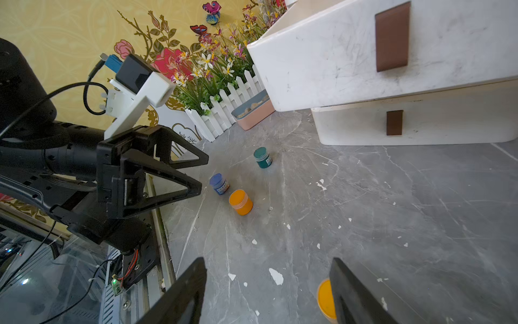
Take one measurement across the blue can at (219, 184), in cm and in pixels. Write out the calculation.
Actual size ≈ 4.2 cm
Endpoints: (213, 176), (225, 191)
Size in the image = √((225 − 213)² + (191 − 176)²) = 19 px
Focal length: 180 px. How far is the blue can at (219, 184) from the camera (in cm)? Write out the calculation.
Distance = focal length × actual size / size in the image = 180 × 4.2 / 19 = 39.8 cm
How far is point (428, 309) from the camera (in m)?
0.170
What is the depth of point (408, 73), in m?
0.146
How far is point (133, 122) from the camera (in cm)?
20.5
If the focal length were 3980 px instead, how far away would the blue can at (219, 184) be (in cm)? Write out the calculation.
Distance = focal length × actual size / size in the image = 3980 × 4.2 / 19 = 879.8 cm
